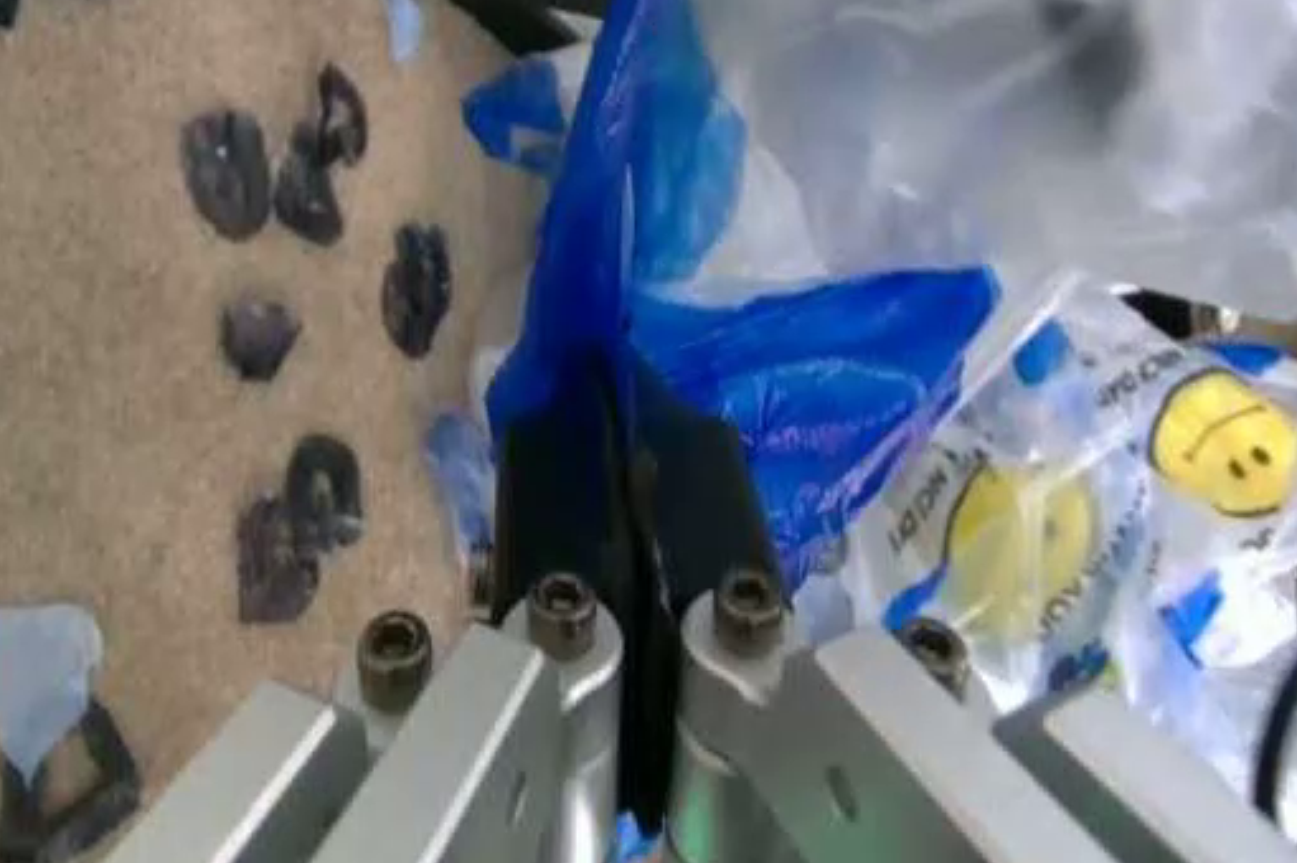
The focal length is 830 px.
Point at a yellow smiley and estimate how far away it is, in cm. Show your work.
Pixel: (1222, 442)
Edge pixels: (1163, 402), (1290, 487)
Span in the image = sqrt((1290 - 1163)^2 + (487 - 402)^2) = 153 px
True span: about 11.7 cm
Depth = focal length * true span / span in the image = 830 * 11.7 / 153 = 63.5 cm
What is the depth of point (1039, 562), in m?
0.645
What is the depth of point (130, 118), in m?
0.447
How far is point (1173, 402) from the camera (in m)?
0.673
